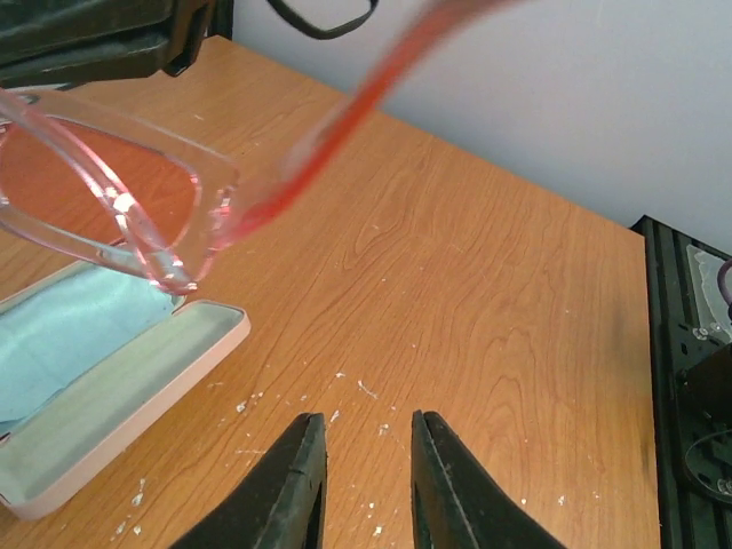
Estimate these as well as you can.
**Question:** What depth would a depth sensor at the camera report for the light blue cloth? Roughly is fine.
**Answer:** Estimated at 292 millimeters.

